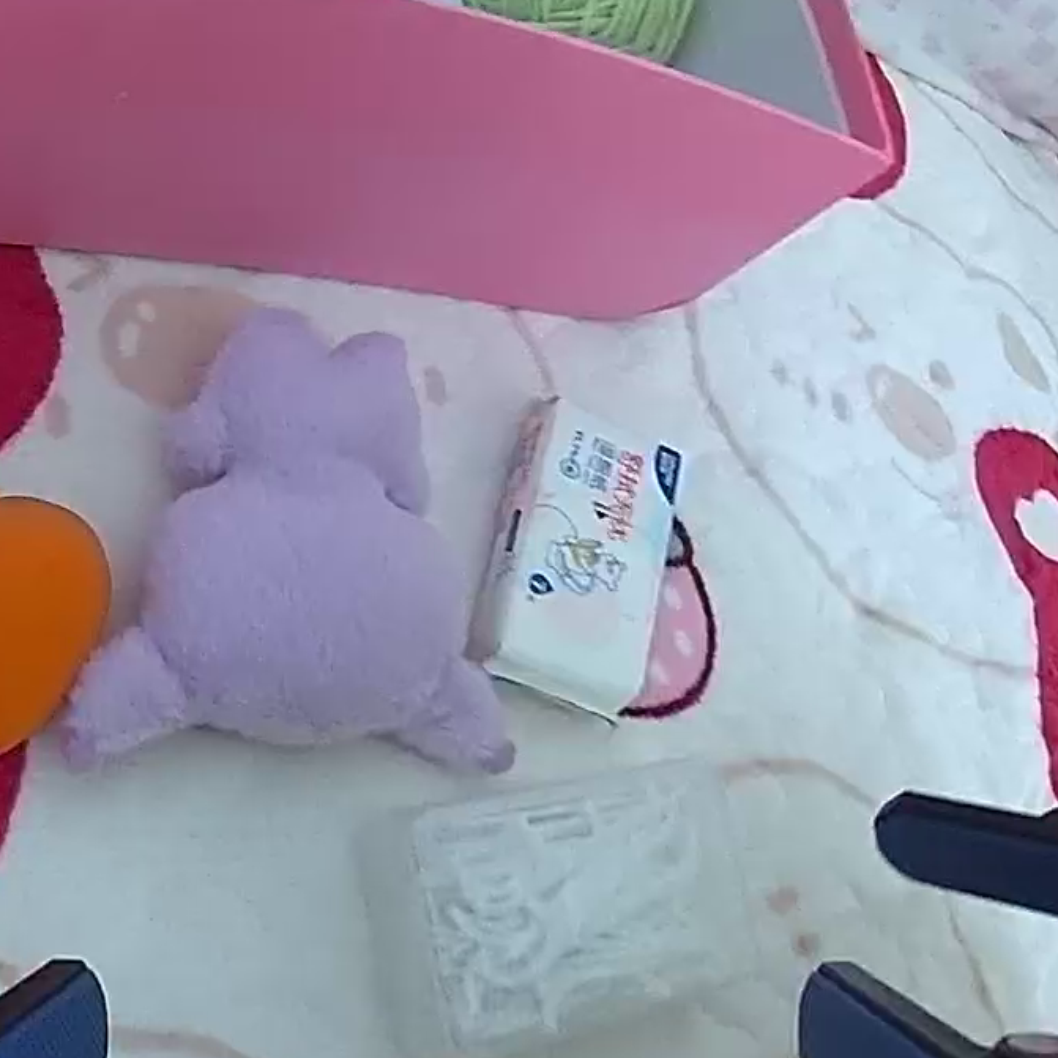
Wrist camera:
**From the camera's view, which way should the tissue pack seen at x=585, y=551 not be slid if it is meant to get closer to the purple plush seen at x=301, y=566 sideways: left or right?**
right

**In 'from the camera, the tissue pack seen at x=585, y=551 is on the ___ of the purple plush seen at x=301, y=566', which option is correct, right or left?**
right

**Would a person facing the camera need to reach to their left to get the orange sponge seen at x=10, y=622?**
no

**Turning the image 90 degrees counterclockwise, in which half would the orange sponge seen at x=10, y=622 land, bottom or top?**
bottom

